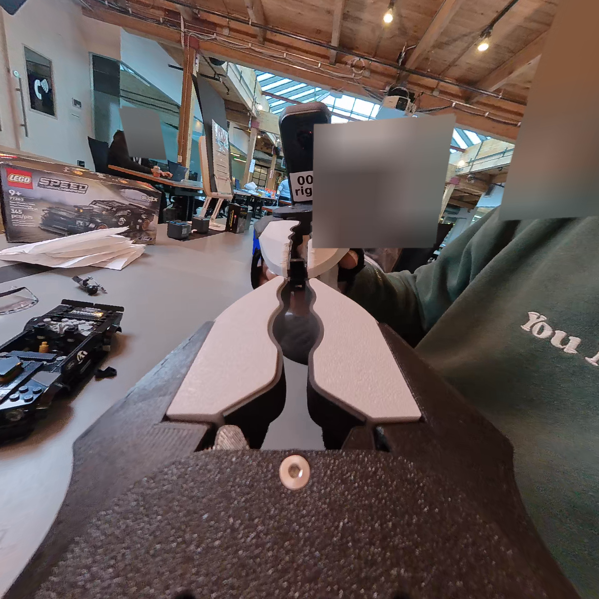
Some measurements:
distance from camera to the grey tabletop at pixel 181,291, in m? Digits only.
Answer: 0.466
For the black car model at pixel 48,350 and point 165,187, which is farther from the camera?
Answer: point 165,187
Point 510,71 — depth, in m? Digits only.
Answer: 3.323
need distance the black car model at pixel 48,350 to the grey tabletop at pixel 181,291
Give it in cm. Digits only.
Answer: 23.7
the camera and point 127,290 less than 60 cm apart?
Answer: Yes.
